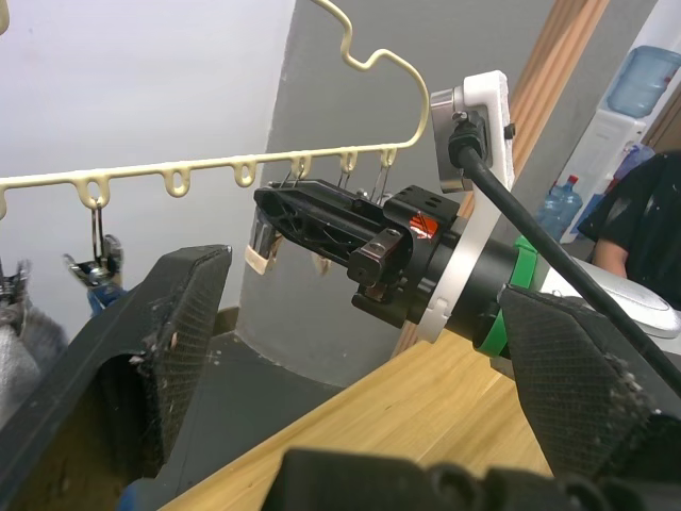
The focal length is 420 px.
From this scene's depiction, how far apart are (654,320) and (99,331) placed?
19.3 cm

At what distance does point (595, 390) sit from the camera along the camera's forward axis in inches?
2.80

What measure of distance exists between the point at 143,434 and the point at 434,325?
5.05 inches

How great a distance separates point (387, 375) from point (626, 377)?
49.8 centimetres

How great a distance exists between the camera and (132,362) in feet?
0.20

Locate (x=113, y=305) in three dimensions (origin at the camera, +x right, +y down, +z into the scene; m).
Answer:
(-0.037, 0.009, 0.070)

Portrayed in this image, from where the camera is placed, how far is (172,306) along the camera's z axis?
70 mm

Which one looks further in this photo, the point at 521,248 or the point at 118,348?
the point at 521,248

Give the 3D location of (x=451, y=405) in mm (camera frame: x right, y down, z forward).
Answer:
(144, 189, 513)

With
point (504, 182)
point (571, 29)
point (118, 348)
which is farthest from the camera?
point (571, 29)

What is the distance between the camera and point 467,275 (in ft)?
0.54

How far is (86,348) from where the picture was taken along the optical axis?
2.47 inches

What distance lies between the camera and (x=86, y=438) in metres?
0.06

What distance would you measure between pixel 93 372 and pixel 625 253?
1.13m

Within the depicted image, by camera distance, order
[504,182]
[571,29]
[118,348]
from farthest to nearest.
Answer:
[571,29] > [504,182] > [118,348]

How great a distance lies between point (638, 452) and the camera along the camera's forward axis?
64mm

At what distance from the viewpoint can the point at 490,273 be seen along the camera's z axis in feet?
0.54

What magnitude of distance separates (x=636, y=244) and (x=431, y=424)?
2.513 ft

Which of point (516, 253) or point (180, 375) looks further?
point (516, 253)

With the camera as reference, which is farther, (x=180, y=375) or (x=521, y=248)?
(x=521, y=248)

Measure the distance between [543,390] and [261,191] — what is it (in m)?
0.14

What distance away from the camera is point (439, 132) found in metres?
0.16

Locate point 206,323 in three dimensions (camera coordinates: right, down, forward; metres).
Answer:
(-0.027, 0.015, 0.088)
